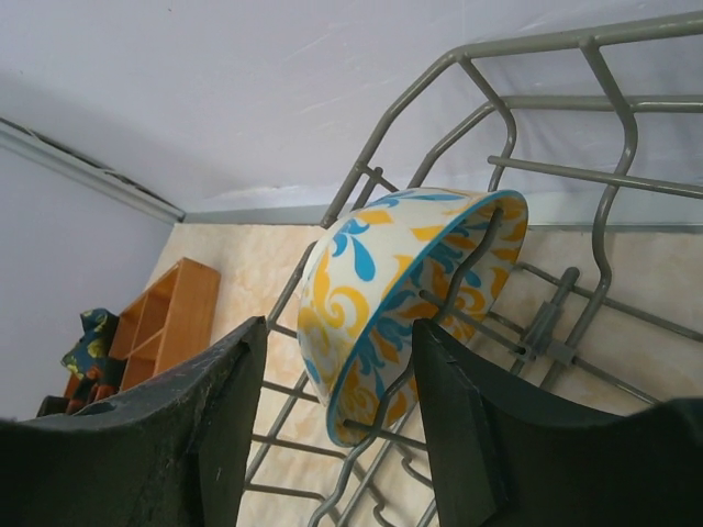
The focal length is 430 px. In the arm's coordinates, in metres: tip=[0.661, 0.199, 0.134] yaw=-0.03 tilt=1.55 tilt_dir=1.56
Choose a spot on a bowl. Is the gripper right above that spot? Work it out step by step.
Bowl: at (401, 246)
Where the gripper would land: (340, 325)
Error right in the picture ≈ 0.035 m
Error up in the picture ≈ 0.009 m
Picture right, in the arm's axes = (cos(yaw), sin(yaw)) = (cos(-0.03), sin(-0.03)) = (1.000, -0.030)
Picture up, in the arm's axes = (-sin(yaw), cos(yaw)) = (0.030, 1.000)
Move = error right * picture right + error up * picture up = 0.035 * (1.000, -0.030) + 0.009 * (0.030, 1.000) = (0.035, 0.008) m
Goal = tip + move = (0.661, 0.199) + (0.035, 0.008) = (0.696, 0.207) m
Length of the move = sqrt(0.035^2 + 0.008^2) = 0.036 m
Lined up (within 0.02 m)? 0.036 >= 0.02, so no
